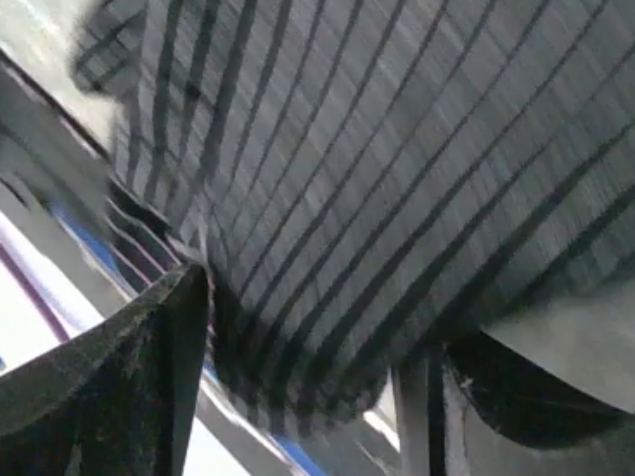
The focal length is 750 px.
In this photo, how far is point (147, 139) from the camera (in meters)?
0.157

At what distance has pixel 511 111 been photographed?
0.095 meters

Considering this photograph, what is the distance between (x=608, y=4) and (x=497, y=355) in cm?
4.5

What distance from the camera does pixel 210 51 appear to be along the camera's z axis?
0.134 m

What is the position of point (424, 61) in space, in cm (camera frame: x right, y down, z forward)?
(1.5, -2.4, 10.2)

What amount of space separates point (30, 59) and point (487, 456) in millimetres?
221

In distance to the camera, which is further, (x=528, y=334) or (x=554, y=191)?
(x=528, y=334)

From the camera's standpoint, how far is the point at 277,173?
0.130 m

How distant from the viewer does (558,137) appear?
0.303 feet

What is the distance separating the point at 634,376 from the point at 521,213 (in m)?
0.038

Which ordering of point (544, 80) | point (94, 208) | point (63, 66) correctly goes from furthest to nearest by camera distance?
point (94, 208), point (63, 66), point (544, 80)

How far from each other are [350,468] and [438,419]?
138 mm

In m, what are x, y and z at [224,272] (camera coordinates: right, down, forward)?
(-0.019, 0.007, 0.152)

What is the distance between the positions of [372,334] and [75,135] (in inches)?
6.25

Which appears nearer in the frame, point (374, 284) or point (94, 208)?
point (374, 284)

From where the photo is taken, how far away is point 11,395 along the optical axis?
0.086m

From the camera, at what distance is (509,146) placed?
0.320 feet

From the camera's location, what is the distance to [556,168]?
94mm

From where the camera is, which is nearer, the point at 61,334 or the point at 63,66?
the point at 63,66

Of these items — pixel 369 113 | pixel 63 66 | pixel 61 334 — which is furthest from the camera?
pixel 61 334

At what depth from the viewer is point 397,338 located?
0.127 m

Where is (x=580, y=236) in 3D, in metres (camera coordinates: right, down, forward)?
(0.034, 0.000, 0.098)

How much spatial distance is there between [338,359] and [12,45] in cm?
17.4
